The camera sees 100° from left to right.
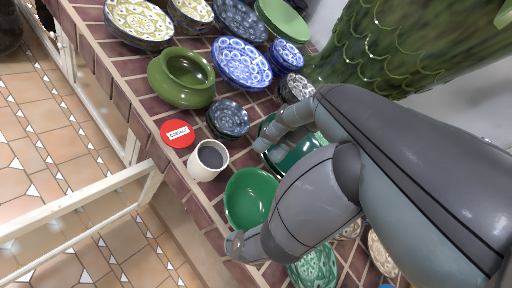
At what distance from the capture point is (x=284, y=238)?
10.2 centimetres

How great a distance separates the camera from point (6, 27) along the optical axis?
81.7 cm

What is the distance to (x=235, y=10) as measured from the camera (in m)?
0.794

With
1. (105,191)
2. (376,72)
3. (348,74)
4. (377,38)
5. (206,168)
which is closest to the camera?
(206,168)

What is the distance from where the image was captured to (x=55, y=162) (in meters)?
0.823

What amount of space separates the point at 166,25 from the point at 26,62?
859mm

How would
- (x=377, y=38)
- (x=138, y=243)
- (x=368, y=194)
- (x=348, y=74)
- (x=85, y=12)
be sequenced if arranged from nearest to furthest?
(x=368, y=194) → (x=85, y=12) → (x=377, y=38) → (x=348, y=74) → (x=138, y=243)

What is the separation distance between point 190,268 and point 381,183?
1.010m

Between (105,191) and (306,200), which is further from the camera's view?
(105,191)

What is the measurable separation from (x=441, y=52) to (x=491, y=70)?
1.712 feet

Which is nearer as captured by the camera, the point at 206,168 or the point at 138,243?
the point at 206,168

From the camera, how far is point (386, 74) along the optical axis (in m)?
0.621

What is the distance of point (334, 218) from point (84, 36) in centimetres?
62.7

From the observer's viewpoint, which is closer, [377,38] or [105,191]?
[105,191]

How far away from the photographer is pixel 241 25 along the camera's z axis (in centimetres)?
79.3

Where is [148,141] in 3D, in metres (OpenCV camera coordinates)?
(-0.239, -0.006, 0.477)

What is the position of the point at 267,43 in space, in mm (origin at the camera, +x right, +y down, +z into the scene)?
(48, -419, 897)

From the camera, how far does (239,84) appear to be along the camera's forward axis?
0.633 meters

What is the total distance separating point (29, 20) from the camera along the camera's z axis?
93.2 centimetres

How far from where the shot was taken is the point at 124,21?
0.501 meters

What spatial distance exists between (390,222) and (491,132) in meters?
1.227

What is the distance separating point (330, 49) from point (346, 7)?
125 mm

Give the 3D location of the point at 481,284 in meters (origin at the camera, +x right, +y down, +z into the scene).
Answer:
(0.048, 0.030, 0.046)
